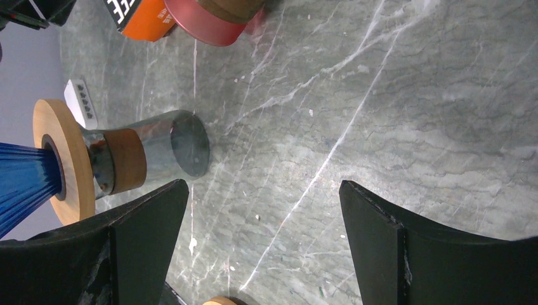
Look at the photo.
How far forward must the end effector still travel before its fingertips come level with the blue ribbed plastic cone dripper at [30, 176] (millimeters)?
46 mm
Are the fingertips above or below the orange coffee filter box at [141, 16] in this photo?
below
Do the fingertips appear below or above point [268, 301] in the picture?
above
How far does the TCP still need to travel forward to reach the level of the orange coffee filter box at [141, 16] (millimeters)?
211 mm
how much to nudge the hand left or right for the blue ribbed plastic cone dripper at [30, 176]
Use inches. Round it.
left by 8 in
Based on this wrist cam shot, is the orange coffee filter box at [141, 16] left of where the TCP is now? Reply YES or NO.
YES
